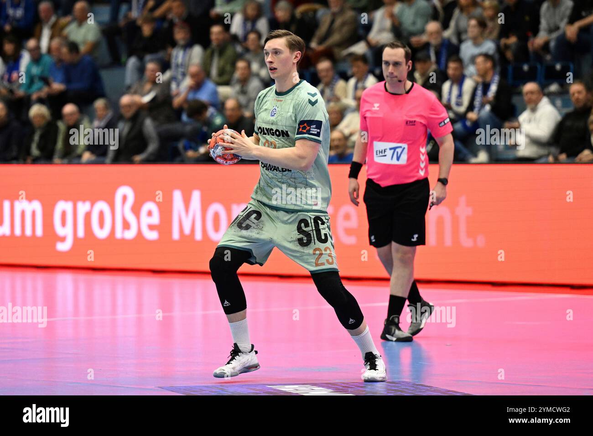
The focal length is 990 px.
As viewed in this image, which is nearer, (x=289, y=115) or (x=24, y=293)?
(x=289, y=115)

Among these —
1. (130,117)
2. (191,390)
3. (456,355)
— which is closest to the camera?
(191,390)

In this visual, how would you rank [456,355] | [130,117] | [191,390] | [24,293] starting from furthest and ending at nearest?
1. [130,117]
2. [24,293]
3. [456,355]
4. [191,390]

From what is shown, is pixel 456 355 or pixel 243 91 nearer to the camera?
pixel 456 355

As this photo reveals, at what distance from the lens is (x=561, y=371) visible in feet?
22.6

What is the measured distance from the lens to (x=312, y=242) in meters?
6.49

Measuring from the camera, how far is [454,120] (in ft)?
45.9

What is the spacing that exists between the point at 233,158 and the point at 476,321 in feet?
13.4

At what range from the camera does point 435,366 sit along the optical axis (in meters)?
7.18

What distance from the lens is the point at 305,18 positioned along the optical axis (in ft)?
57.5

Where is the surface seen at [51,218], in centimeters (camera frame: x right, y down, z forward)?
(-361, 1, 1458)

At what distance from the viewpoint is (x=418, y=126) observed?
8.52 meters

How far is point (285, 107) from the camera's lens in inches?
257

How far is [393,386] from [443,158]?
2832 mm

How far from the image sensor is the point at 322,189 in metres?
6.65

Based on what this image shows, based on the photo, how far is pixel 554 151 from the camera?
1323cm

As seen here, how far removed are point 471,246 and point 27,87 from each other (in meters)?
10.6

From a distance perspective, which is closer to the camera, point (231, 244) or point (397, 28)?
point (231, 244)

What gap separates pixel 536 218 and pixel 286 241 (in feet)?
20.3

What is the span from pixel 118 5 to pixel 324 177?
602 inches

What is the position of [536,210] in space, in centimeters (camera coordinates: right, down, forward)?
(289, -9, 1193)

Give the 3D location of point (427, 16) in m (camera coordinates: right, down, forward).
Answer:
(2.11, -3.26, 15.98)

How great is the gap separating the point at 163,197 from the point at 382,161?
592cm
